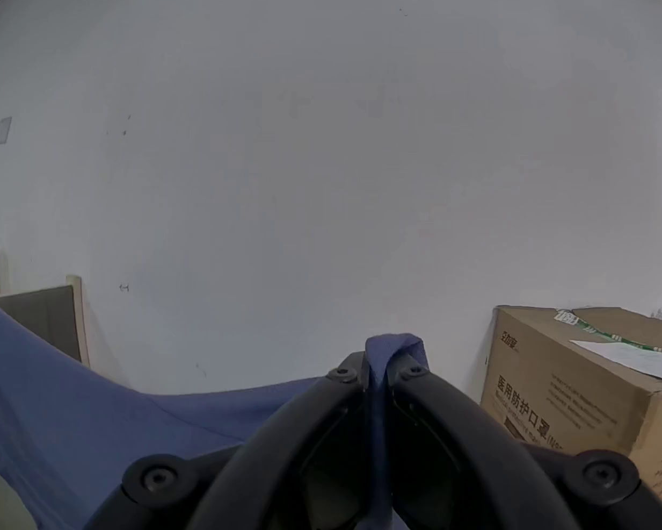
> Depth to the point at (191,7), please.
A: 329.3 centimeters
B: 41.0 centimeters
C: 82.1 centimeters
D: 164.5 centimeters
C
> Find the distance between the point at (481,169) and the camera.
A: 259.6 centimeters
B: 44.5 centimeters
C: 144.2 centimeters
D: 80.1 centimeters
D
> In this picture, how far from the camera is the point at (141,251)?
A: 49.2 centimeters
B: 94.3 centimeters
B
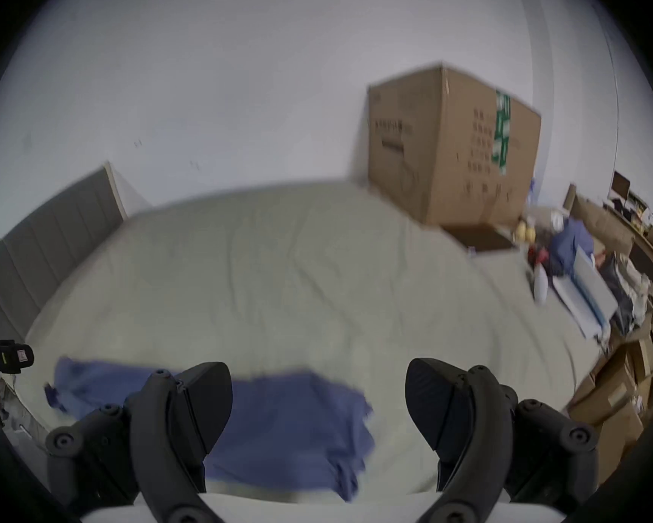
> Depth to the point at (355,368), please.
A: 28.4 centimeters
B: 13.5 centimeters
A
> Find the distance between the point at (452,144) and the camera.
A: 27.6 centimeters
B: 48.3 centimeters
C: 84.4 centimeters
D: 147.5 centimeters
B
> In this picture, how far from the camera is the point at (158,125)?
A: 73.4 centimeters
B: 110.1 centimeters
A
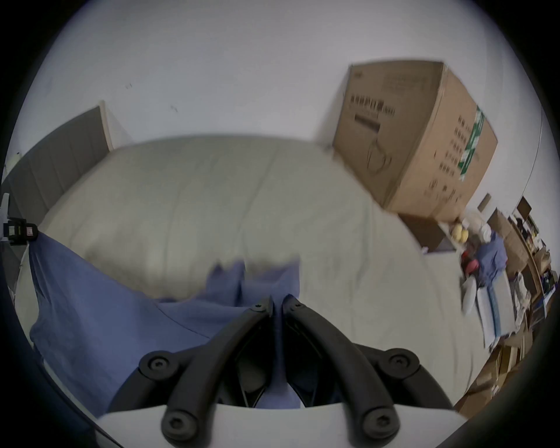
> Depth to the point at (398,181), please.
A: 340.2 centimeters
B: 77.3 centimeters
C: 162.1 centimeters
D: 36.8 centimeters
D
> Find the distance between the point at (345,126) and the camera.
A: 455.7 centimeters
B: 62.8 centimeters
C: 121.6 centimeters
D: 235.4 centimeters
B
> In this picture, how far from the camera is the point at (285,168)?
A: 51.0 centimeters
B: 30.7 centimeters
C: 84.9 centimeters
A
